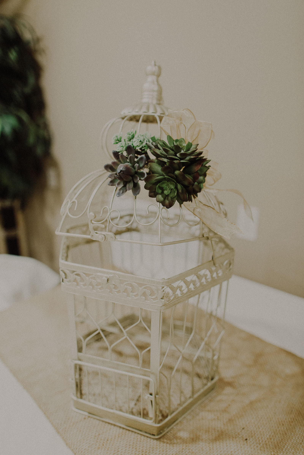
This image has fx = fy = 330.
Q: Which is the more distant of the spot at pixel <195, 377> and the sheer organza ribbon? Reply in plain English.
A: The spot at pixel <195, 377> is further away.
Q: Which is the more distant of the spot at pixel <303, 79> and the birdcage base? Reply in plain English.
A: The spot at pixel <303, 79> is further away.
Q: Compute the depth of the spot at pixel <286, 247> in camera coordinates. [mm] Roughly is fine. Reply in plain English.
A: Maybe 495 mm.
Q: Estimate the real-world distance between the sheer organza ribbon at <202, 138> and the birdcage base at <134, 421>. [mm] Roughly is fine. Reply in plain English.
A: They're about 300 mm apart.
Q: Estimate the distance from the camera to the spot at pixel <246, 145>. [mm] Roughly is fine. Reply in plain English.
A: 511 mm from the camera.
